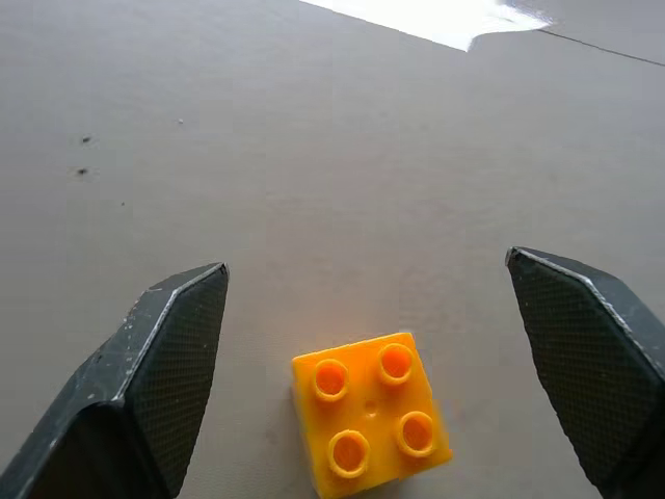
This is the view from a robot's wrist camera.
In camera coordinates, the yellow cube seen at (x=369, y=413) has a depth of 0.10 meters.
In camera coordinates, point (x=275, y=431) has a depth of 0.12 meters.
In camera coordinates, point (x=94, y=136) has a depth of 0.17 meters.
